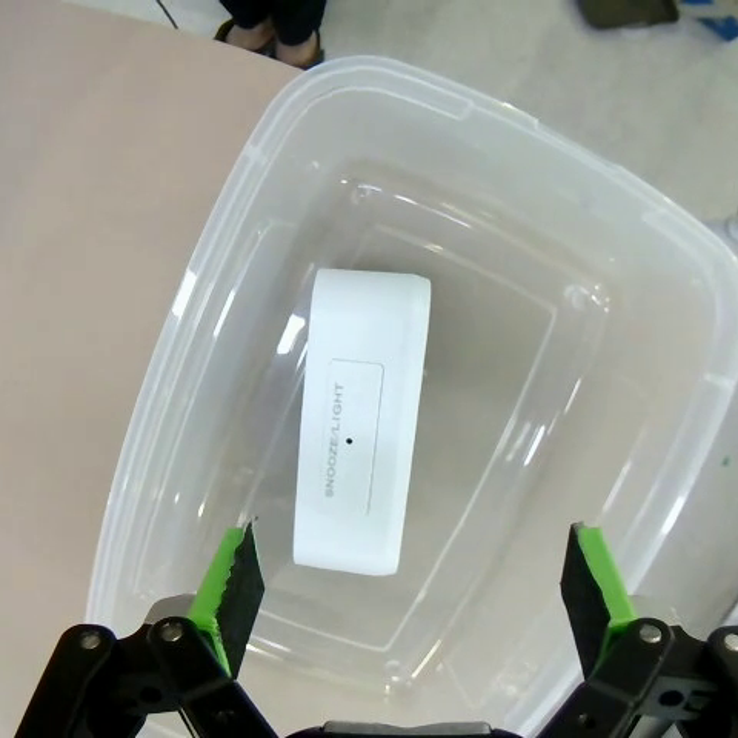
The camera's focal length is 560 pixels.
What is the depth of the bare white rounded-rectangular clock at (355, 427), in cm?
24.3
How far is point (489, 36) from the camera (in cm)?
105.9
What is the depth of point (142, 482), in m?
0.199
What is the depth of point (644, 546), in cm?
21.5
